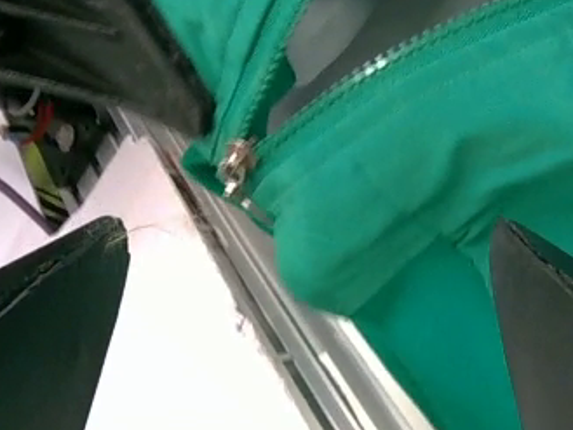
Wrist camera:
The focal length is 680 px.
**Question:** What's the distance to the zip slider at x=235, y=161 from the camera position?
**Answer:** 19.8 cm

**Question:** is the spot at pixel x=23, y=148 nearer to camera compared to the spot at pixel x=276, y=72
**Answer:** No

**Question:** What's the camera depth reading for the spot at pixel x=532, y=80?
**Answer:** 19.2 cm

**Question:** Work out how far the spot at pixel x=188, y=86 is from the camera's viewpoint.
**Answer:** 19.4 cm

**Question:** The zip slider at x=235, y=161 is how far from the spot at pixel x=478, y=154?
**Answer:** 7.0 cm

